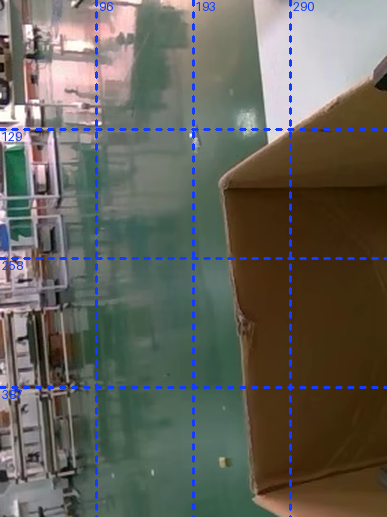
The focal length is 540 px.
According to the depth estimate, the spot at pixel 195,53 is 10 feet from the camera.
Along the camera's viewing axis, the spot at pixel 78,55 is 18 feet out.
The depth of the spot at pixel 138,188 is 13 feet.
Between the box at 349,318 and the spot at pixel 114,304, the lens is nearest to the box at 349,318.
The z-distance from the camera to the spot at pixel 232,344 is 9 feet.
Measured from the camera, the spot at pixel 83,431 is 20 feet away.
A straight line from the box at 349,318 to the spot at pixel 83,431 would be 21 feet long.
